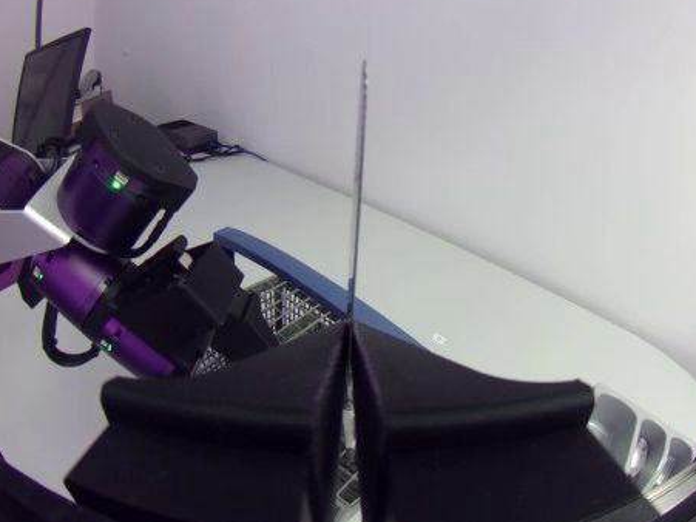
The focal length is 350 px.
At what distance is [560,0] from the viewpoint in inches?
15.17

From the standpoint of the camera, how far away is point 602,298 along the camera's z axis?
22.26 inches

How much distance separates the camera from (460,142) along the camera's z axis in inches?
24.79

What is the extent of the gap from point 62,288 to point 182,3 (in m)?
1.320

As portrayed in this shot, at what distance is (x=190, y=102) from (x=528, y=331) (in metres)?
1.276

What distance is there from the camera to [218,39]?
0.902 m

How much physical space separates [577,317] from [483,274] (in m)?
0.209

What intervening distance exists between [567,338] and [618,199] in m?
0.264

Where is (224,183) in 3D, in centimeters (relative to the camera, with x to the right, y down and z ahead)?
(-31.1, -19.3, 82.9)

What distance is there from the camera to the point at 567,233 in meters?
0.570

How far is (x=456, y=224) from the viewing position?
71.1 centimetres

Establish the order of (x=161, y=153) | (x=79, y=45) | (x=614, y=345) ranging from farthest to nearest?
(x=79, y=45) > (x=614, y=345) > (x=161, y=153)

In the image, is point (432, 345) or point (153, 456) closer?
point (153, 456)

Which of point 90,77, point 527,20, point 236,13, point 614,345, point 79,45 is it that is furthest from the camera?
point 90,77

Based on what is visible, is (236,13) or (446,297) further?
(236,13)

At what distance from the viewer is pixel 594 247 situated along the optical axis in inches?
21.40

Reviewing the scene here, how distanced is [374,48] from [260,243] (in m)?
0.596

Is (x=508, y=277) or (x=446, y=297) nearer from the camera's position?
(x=446, y=297)

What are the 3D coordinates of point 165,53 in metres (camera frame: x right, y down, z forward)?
(-0.755, -0.834, 1.109)

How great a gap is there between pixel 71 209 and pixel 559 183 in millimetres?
676

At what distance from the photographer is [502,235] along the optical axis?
25.81 inches

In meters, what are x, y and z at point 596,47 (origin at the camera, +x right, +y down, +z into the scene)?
(0.415, -0.347, 0.391)

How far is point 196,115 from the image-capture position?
43.90 inches
